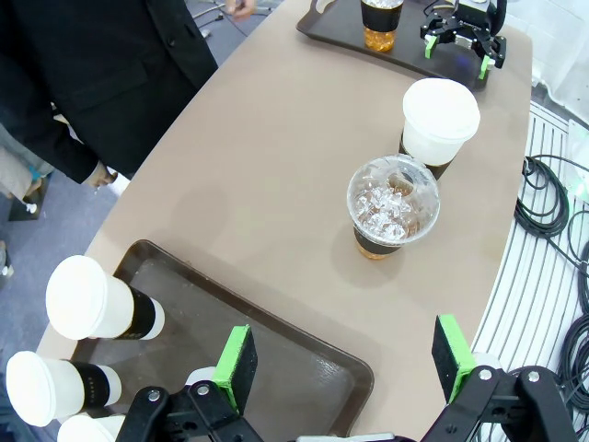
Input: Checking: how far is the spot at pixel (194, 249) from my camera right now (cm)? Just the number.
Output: 47.7
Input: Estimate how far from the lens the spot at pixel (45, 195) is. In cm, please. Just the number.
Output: 168.3
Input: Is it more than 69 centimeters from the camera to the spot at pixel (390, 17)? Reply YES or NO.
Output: NO
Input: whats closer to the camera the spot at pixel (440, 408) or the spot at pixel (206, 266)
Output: spot at pixel (440, 408)
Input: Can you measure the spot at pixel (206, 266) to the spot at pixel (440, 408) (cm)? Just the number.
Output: 37.9
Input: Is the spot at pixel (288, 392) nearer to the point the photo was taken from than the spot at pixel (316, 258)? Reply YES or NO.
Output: YES
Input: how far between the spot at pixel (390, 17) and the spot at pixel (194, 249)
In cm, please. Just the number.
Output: 50.3
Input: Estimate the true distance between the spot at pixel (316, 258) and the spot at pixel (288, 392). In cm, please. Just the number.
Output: 18.4
